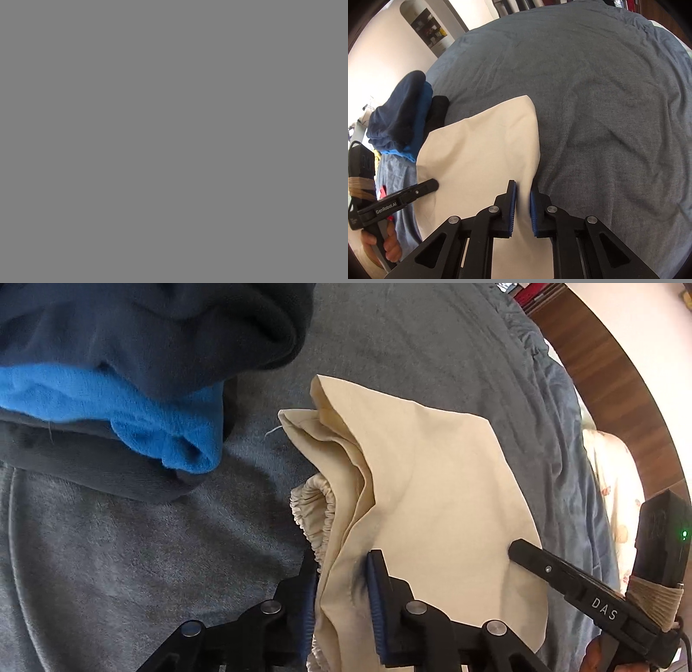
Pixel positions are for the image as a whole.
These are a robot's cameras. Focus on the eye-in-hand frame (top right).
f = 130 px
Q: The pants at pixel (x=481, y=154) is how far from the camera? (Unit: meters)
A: 0.16
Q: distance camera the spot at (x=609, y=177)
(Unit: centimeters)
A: 13
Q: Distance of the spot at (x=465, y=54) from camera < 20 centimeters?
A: nope
